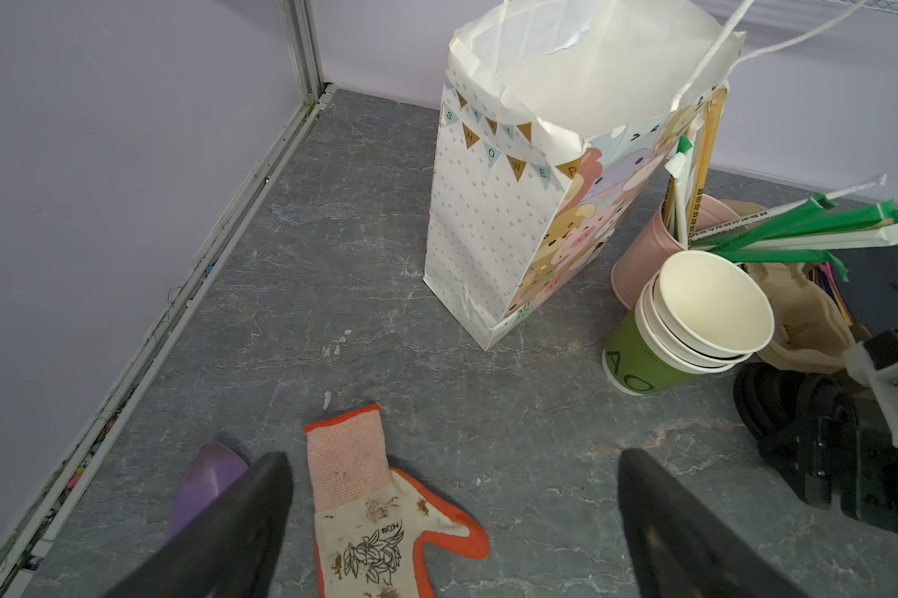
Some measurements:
**How far is the orange-and-white glove from the end of the gripper fingers? No need to be exact.**
10 inches.

**After a 10 inches push forward along its pointing axis, is the end effector still shy of the purple scoop? (yes/no)**
No.

**How far laterally do the gripper fingers have to travel to be aligned with the purple scoop? No need to be exact.**
Left: 8 inches.

**How much lateral travel brings the tool tip in line with the green bottom cup? No need to be exact.**
Right: 7 inches.

